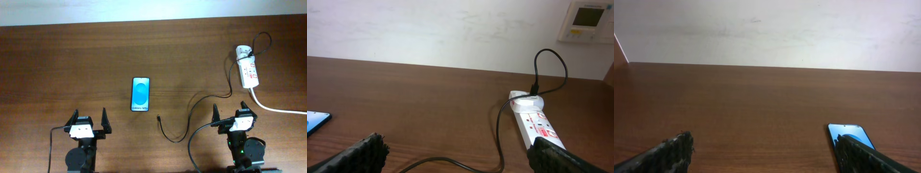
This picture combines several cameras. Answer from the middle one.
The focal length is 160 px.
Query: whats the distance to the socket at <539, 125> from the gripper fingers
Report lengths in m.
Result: 0.289 metres away.
